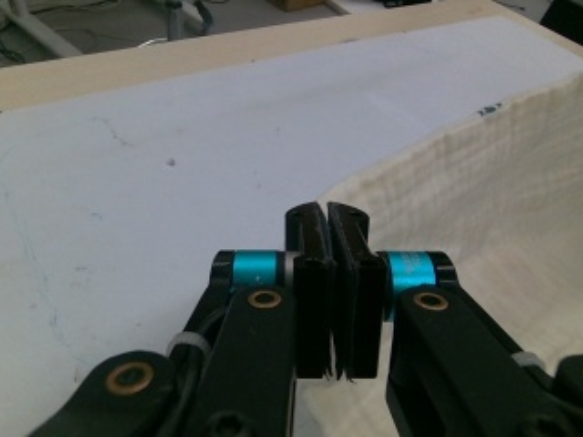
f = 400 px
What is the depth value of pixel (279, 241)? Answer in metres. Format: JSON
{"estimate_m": 0.228}
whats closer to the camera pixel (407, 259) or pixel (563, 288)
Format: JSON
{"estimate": "pixel (407, 259)"}
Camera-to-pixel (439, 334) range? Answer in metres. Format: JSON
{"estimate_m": 0.062}
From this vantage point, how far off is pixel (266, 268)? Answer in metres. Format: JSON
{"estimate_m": 0.084}
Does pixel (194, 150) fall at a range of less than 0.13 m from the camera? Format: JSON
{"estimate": false}
